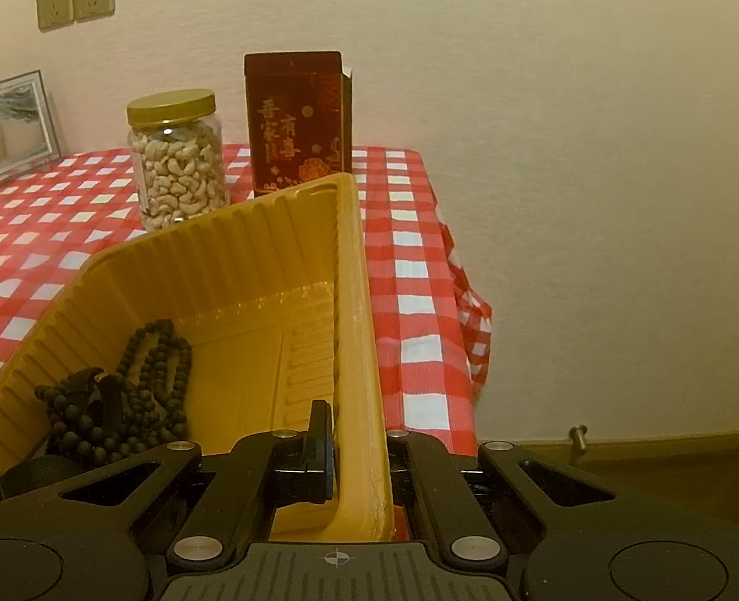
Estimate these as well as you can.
Checking: how far is the yellow plastic tray at (x=224, y=265) from my camera right now in centimeters? Answer in a sentence.
The depth of the yellow plastic tray at (x=224, y=265) is 32 cm.
Kindly provide the distance between the surface at (x=400, y=421) and the dark red box at (x=296, y=120). [centimeters] Answer in a sentence.
Between the surface at (x=400, y=421) and the dark red box at (x=296, y=120), the distance is 34 cm.
checking depth order, the red-checked tablecloth at (x=20, y=239) or the surface at (x=119, y=253) nearer the camera? Answer in a sentence.
Measured from the camera, the closer of the red-checked tablecloth at (x=20, y=239) and the surface at (x=119, y=253) is the surface at (x=119, y=253).
How much distance separates the camera from the dark red box at (x=296, y=120) in centimeters? Answer in a sentence.
The camera is separated from the dark red box at (x=296, y=120) by 46 cm.
